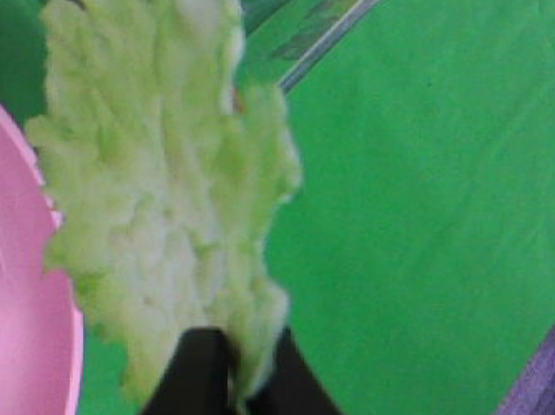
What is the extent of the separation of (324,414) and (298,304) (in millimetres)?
244

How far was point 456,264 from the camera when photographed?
0.397 meters

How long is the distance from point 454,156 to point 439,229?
0.117ft

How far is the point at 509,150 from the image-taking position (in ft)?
1.377

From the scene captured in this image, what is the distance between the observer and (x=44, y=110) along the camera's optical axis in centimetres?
26.2

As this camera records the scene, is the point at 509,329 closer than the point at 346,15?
No

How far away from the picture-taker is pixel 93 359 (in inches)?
10.89

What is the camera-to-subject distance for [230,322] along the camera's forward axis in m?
0.115

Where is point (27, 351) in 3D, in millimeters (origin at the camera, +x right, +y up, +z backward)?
(-75, -43, -246)

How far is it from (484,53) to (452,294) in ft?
0.386

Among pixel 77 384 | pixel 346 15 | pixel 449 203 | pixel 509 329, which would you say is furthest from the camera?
pixel 509 329

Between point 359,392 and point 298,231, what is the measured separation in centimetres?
7.9

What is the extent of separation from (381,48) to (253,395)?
0.281 meters

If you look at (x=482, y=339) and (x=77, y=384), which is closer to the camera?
(x=77, y=384)

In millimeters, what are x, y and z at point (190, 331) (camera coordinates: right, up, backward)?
(-12, -17, -116)

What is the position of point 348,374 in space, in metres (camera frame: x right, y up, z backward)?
(0.030, -0.071, -0.356)

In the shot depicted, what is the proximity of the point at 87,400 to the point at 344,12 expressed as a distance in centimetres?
15.9

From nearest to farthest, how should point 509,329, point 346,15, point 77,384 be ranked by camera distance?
point 77,384 < point 346,15 < point 509,329

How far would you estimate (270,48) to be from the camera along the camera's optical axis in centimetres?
29.3

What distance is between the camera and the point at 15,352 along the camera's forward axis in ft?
0.807

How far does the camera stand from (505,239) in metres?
0.422

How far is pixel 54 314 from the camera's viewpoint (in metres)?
0.243
